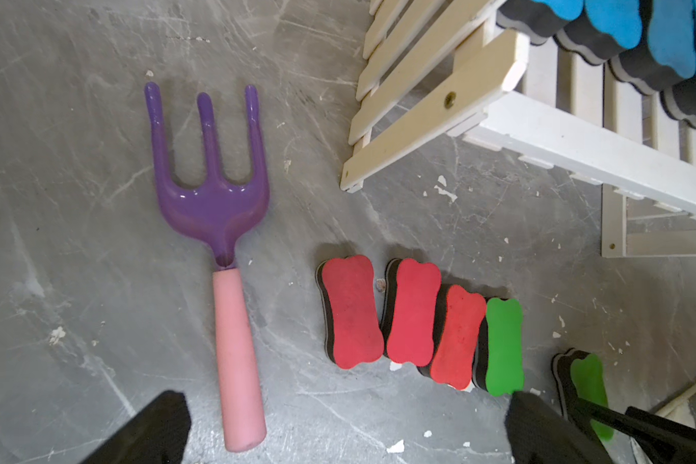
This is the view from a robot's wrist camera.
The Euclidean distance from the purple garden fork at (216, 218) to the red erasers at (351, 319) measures 112 millimetres.
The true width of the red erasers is 37 millimetres.
